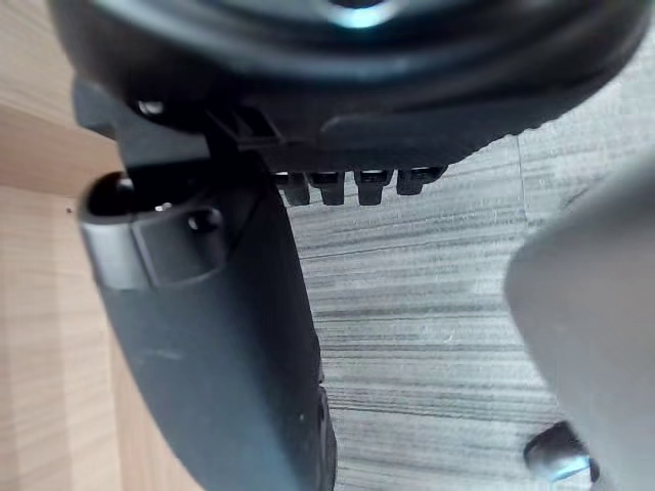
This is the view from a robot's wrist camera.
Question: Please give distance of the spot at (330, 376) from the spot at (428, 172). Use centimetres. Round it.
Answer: 62

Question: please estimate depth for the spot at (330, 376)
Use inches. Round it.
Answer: 25

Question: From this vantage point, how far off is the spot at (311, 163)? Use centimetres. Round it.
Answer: 7

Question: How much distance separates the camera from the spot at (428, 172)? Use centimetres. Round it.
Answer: 10

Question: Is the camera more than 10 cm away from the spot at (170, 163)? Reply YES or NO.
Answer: NO.

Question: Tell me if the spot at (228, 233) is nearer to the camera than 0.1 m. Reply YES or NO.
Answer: YES.

